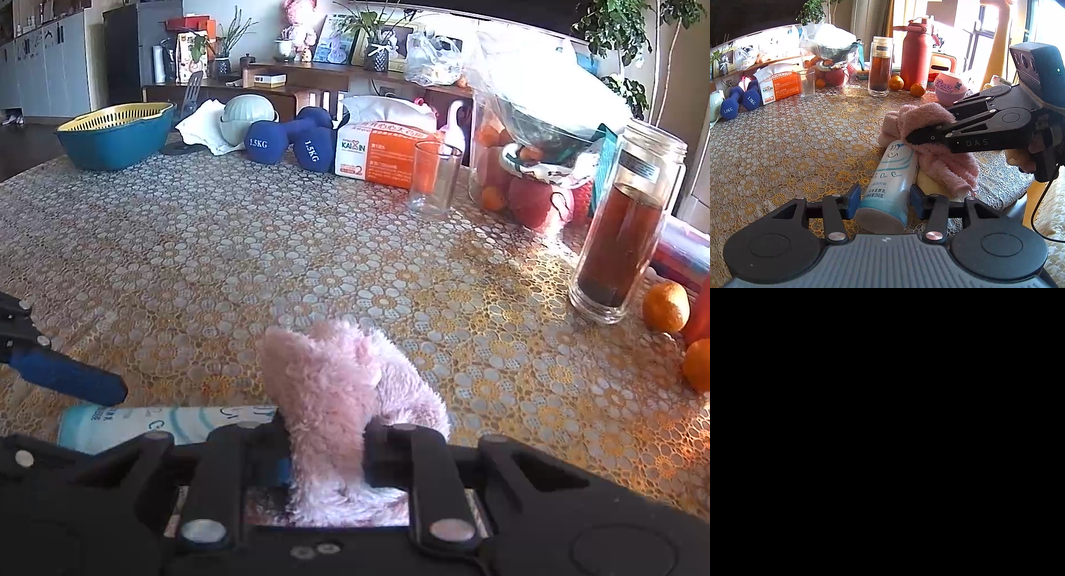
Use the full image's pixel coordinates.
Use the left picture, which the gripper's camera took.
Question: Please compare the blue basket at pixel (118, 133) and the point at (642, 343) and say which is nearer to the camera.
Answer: the point at (642, 343)

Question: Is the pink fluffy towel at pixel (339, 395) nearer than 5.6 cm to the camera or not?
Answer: no

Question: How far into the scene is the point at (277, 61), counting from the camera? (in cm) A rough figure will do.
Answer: approx. 196 cm

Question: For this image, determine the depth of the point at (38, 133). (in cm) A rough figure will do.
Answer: approx. 266 cm

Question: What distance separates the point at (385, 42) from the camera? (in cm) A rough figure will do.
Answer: approx. 170 cm

